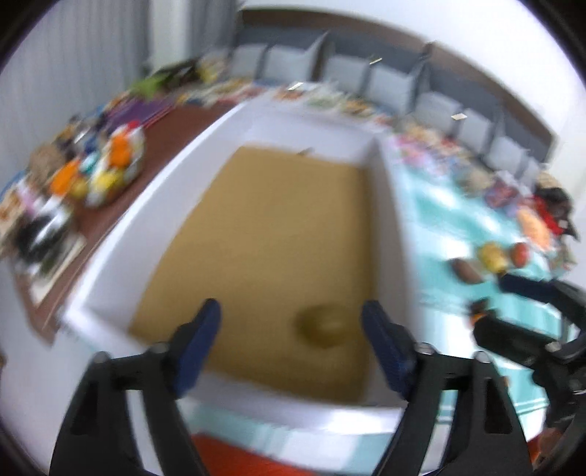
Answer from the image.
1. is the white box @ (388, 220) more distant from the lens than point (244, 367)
yes
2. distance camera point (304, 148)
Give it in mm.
Maybe 448mm.
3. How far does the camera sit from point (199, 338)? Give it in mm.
Somewhere near 91mm.
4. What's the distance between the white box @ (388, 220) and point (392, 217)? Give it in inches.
About 0.6in, straight-line.
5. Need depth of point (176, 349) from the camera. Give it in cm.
Close to 7.7cm.
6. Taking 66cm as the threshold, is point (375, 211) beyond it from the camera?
no
